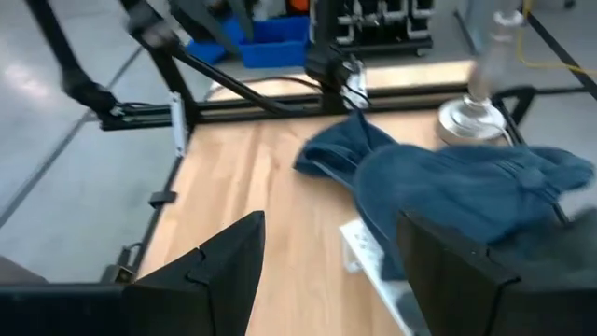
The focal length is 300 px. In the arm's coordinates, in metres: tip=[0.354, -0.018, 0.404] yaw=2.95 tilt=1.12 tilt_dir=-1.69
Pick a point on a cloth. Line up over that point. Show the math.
Cloth: pixel (486, 189)
Where the gripper would land: below the picture
Offset right in the picture ~ 0.153 m
Offset up in the picture ~ 0.126 m
Picture right, in the arm's axes = (cos(yaw), sin(yaw)) = (cos(2.95), sin(2.95)) = (-0.982, 0.190)
Picture up, in the arm's axes = (-sin(yaw), cos(yaw)) = (-0.190, -0.982)
Move = offset right * picture right + offset up * picture up = 0.153 * (-0.982, 0.190) + 0.126 * (-0.190, -0.982) = (-0.174, -0.095) m
New position = tip + move = (0.354, -0.018) + (-0.174, -0.095) = (0.180, -0.113) m
Length of the move = sqrt((-0.174)**2 + (-0.095)**2) = 0.198 m
Already lined up (within 0.02 m)? 0.198 >= 0.02, so no
